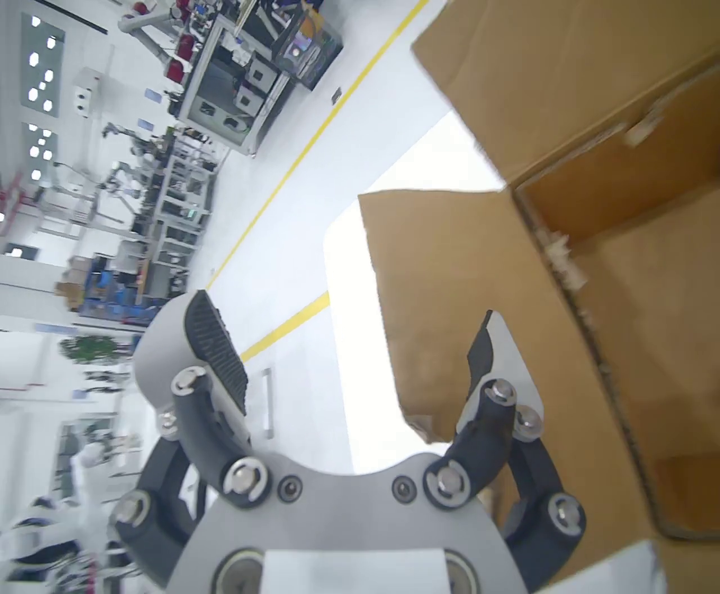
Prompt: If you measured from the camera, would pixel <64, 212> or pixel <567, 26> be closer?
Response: Pixel <567, 26>.

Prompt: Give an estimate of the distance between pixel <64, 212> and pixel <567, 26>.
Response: 21 ft.

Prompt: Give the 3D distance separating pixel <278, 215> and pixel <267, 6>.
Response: 6 ft.

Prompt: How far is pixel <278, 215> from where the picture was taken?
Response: 8 ft.

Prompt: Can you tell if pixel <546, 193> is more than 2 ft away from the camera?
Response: No.

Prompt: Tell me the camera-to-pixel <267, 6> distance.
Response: 7 ft.

